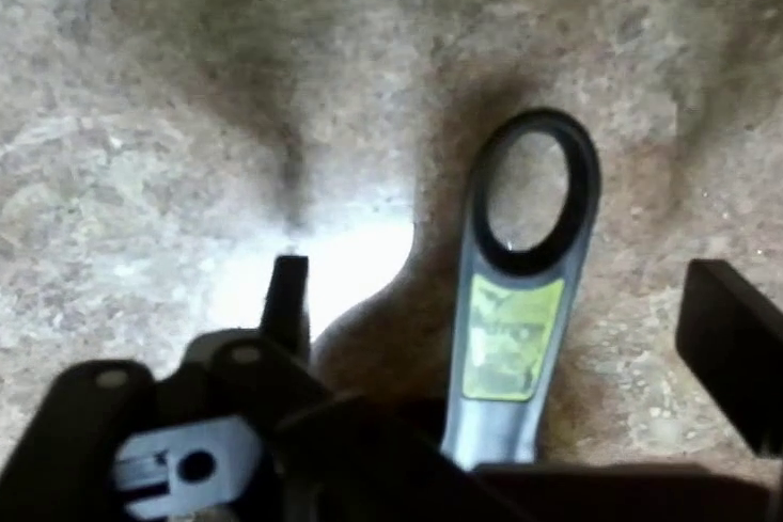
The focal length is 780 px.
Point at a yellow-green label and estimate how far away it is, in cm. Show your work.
Position in the image: (510, 311)
Endpoints: (467, 334), (548, 342)
Size in pixels = √((548 - 467)² + (342 - 334)²) = 81 px
True size ≈ 1.5 cm
Distance = focal length × true size / size in pixels = 780 × 1.5 / 81 = 14.4 cm
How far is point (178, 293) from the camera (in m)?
0.18
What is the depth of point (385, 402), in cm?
20.0
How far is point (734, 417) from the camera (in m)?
0.14
